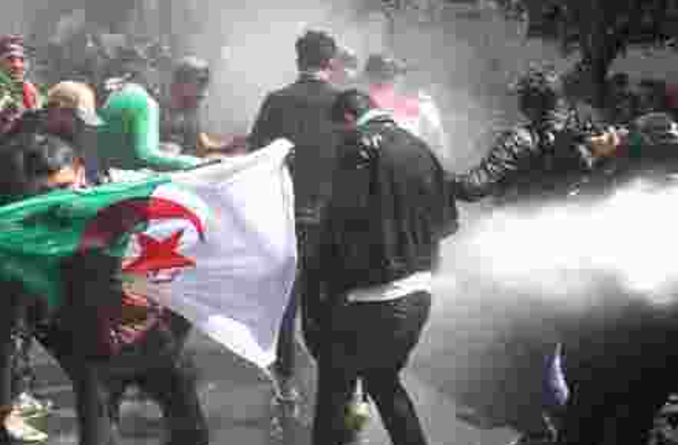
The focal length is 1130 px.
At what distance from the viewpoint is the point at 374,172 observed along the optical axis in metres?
4.31

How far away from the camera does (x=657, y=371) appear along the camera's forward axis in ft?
12.6

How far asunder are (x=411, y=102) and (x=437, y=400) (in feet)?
5.65

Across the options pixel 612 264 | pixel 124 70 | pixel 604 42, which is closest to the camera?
pixel 612 264

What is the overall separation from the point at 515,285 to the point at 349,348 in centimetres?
351

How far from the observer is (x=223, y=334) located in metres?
4.33

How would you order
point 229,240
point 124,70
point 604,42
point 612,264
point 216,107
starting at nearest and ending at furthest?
point 612,264 → point 229,240 → point 124,70 → point 604,42 → point 216,107

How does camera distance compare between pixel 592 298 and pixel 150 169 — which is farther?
pixel 150 169

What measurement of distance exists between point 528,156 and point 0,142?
9.12ft

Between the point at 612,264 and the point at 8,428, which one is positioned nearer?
the point at 612,264

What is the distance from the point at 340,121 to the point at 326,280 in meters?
0.69

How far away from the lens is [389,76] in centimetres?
521

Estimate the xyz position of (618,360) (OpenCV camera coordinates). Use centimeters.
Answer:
(93, 46, 369)

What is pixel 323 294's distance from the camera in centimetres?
465

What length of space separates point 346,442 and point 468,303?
344cm

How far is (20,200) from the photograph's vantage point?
4239 mm

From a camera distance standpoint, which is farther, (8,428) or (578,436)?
(8,428)

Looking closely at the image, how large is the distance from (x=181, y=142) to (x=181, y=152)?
0.15 m

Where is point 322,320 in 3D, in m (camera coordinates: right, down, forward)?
(-0.07, 0.42, 4.87)

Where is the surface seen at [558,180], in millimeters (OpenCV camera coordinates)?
(980, -189, 4972)

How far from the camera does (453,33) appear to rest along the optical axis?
18720mm

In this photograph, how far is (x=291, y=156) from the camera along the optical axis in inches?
219

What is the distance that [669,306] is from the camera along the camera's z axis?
3.67 meters
